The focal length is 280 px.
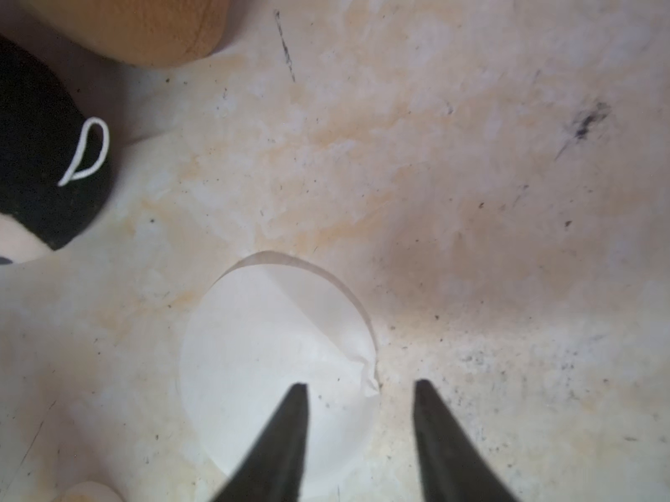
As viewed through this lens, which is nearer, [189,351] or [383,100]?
[383,100]

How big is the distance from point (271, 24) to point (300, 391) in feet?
0.618

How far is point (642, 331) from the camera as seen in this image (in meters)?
0.123

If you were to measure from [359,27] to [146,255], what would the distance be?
18.3 centimetres

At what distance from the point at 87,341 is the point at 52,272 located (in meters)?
0.051

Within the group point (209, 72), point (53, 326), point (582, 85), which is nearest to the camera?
point (582, 85)

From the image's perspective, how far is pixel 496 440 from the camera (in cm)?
13.8

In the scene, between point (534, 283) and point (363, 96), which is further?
point (363, 96)

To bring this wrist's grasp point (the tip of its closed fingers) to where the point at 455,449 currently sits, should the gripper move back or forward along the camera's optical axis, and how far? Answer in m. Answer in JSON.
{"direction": "back", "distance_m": 0.031}

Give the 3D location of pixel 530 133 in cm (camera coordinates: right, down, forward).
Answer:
(10.1, -5.7, 13.6)

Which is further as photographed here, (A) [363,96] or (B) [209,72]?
(B) [209,72]

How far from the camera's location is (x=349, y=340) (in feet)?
0.515

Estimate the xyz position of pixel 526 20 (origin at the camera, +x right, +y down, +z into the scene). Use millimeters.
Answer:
(100, -112, 137)

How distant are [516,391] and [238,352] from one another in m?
0.153

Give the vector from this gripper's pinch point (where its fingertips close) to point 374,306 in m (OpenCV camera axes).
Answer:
(0.014, -0.021, 0.059)

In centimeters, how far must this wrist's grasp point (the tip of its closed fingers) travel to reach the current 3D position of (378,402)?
6.5

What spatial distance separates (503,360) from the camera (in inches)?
5.42

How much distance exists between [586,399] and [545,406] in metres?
0.019

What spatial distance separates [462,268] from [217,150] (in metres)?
0.157

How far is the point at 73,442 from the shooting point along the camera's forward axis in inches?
7.89

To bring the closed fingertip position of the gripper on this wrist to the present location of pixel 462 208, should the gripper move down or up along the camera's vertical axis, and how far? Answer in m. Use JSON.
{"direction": "up", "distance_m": 0.070}

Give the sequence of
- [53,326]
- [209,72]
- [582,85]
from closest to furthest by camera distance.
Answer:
[582,85] < [209,72] < [53,326]

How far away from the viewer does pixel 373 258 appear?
155 millimetres

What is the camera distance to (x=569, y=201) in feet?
0.431

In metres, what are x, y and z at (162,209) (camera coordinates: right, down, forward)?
(-0.107, -0.025, 0.187)

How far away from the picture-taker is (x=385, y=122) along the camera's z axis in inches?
6.06

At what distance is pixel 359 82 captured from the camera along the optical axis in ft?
0.517
